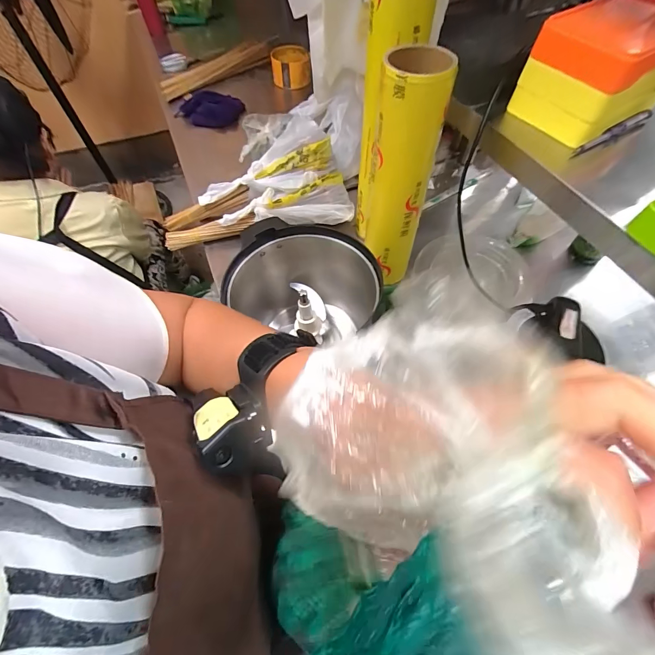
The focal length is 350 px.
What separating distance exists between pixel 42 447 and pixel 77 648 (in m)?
0.080

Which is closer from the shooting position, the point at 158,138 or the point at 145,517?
the point at 145,517

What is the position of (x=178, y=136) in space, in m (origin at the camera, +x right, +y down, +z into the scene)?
(-0.470, -0.604, 1.097)

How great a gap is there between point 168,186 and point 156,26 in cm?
96.4

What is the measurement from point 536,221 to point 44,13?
1.792 m

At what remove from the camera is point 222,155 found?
109.2cm

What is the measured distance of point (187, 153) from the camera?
3.681ft

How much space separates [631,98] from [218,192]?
0.692 meters

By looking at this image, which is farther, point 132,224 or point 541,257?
point 132,224

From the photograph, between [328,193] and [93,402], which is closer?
[93,402]

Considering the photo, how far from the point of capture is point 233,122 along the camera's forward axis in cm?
101.0

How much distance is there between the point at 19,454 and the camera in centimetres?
14.9

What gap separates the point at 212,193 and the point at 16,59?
3.728 ft

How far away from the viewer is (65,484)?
160mm

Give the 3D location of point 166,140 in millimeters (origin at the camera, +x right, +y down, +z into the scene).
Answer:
(-903, -1046, 1943)

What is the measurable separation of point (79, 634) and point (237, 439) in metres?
0.097

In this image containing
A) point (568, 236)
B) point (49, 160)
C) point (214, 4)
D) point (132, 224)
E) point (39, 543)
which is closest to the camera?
point (39, 543)

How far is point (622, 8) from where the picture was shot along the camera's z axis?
1.327ft

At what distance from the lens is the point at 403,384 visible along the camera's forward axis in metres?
0.125

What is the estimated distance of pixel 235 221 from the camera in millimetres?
747

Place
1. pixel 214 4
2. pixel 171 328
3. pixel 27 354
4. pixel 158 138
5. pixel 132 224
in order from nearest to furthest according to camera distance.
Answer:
pixel 27 354, pixel 171 328, pixel 132 224, pixel 214 4, pixel 158 138

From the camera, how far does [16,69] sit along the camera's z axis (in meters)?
1.219

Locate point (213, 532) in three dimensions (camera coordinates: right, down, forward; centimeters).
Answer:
(-6.4, 11.5, 19.5)
